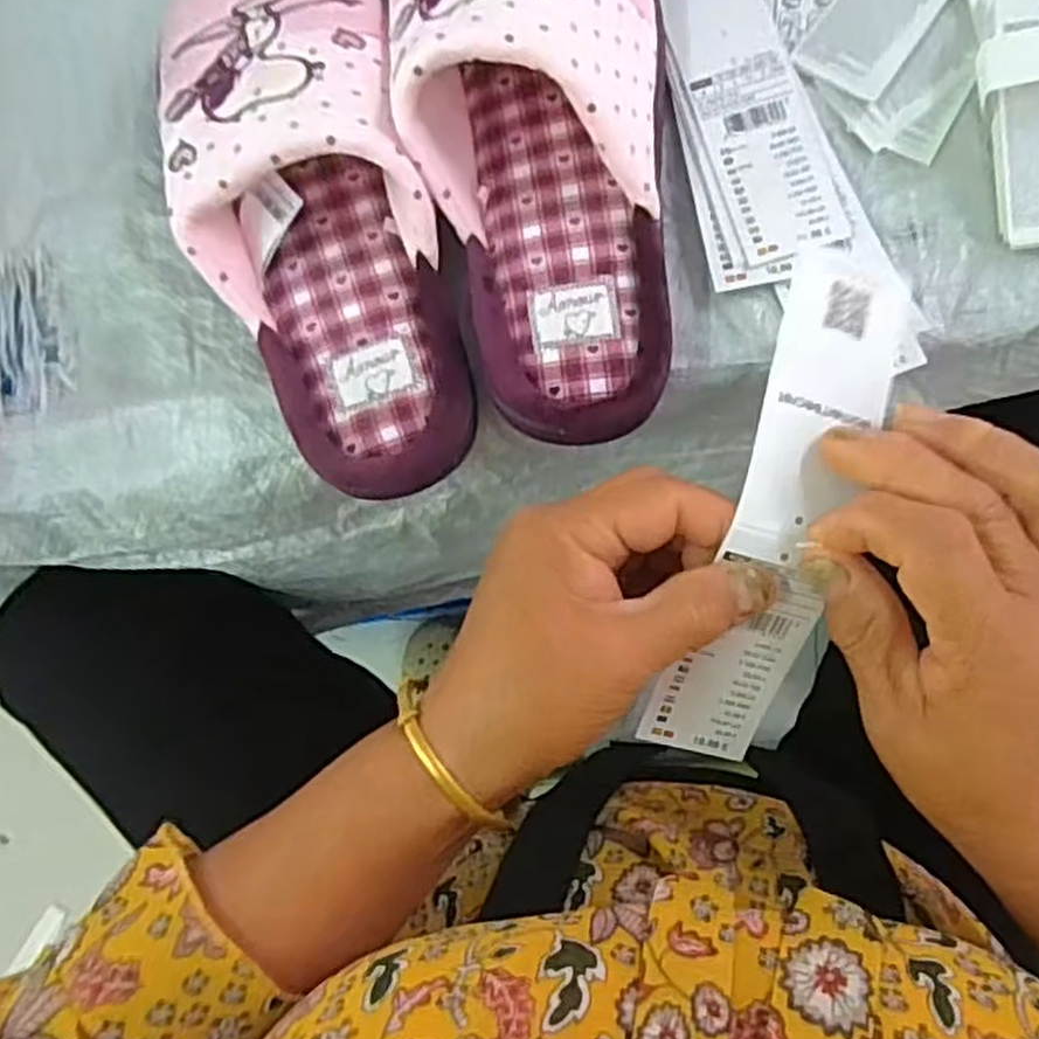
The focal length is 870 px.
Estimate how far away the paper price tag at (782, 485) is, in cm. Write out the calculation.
Opposite edges: (875, 261), (702, 756)
True size ≈ 18.3 cm
Apparent size = √((875 − 702)² + (756 − 261)²) = 524 px
Depth = focal length × true size / apparent size = 870 × 18.3 / 524 = 30.4 cm
